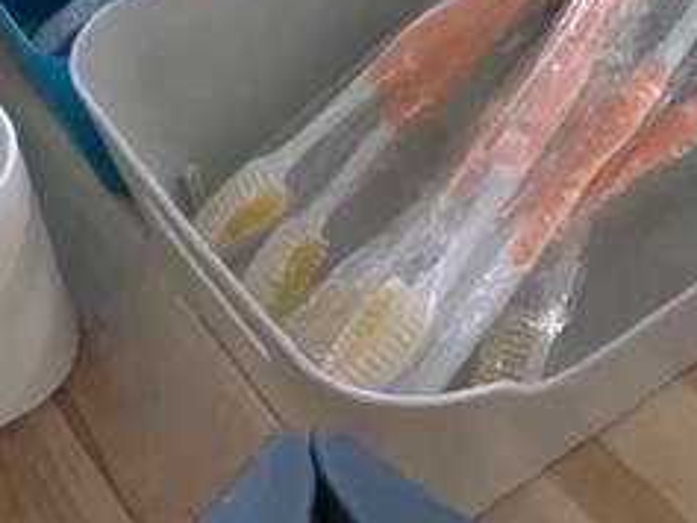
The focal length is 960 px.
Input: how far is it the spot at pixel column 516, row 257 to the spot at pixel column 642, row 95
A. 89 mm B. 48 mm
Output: B.
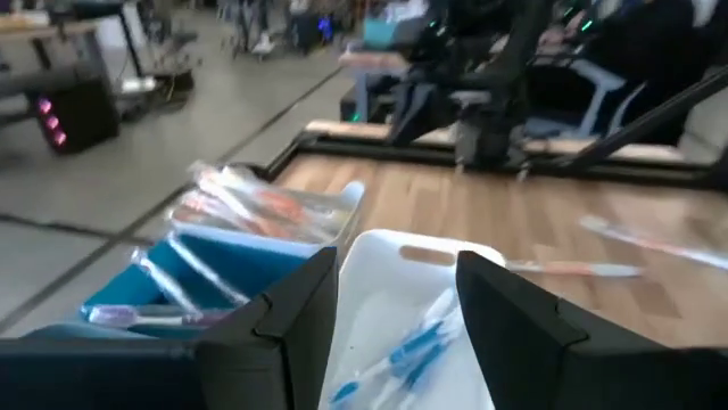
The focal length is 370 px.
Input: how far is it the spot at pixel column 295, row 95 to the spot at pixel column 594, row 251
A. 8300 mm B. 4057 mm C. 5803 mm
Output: B.
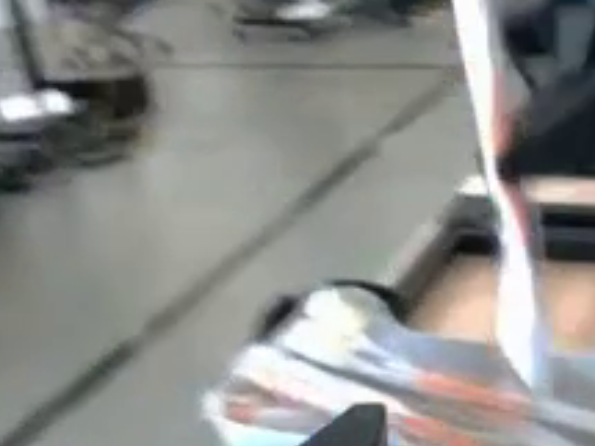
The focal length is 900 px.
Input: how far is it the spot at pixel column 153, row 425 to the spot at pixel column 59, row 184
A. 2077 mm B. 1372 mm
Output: A.
